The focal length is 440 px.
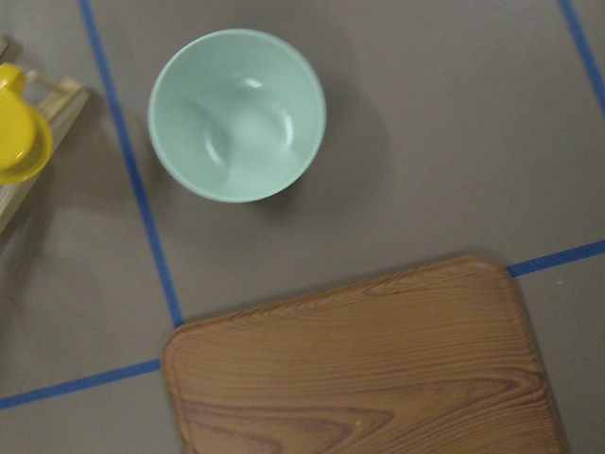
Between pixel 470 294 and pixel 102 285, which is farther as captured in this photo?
pixel 102 285

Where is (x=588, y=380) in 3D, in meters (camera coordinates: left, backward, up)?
(-0.227, -0.347, -0.120)

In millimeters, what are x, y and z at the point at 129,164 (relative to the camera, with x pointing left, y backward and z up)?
(158, -399, 59)

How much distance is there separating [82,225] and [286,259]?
0.191 metres

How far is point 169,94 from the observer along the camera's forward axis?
34.8cm

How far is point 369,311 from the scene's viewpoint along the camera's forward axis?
0.358 metres

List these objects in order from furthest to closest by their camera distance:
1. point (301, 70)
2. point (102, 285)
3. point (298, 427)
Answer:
point (102, 285) > point (298, 427) > point (301, 70)

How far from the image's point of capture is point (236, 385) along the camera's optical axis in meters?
0.366

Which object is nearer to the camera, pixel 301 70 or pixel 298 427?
pixel 301 70

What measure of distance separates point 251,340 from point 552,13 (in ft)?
1.216

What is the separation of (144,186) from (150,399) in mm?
188

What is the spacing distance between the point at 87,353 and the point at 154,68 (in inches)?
10.42

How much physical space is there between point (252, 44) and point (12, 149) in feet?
0.622

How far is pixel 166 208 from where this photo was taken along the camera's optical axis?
0.393 meters

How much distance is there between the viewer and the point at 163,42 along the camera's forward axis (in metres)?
0.402

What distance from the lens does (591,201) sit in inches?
13.96

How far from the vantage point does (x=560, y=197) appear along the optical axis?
357 millimetres

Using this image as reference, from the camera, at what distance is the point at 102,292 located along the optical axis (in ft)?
1.300

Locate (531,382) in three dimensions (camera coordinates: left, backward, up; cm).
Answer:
(-17.8, -34.2, -11.9)

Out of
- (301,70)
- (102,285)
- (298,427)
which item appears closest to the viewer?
(301,70)

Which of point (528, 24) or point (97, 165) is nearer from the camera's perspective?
point (528, 24)

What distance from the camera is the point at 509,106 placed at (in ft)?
1.197

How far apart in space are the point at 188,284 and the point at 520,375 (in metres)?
0.282
